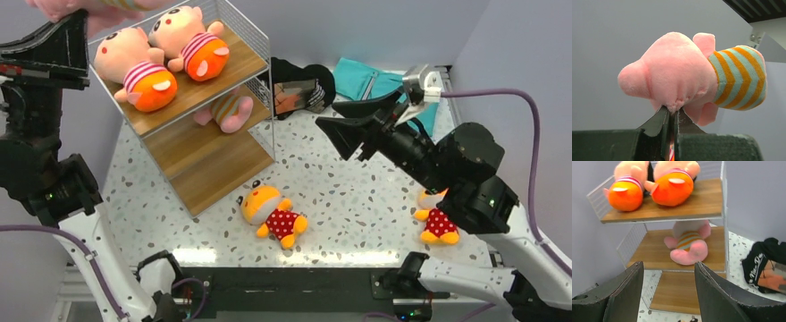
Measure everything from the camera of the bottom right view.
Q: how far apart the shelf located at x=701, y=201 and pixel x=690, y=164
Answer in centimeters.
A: 8.2 cm
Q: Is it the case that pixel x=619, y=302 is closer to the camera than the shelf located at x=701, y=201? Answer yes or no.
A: Yes
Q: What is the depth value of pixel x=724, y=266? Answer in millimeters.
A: 440 mm
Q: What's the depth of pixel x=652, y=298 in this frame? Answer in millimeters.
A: 700 mm
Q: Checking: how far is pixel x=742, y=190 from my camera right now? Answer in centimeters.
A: 77.9 cm
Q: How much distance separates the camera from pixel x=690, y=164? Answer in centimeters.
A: 37.6 cm
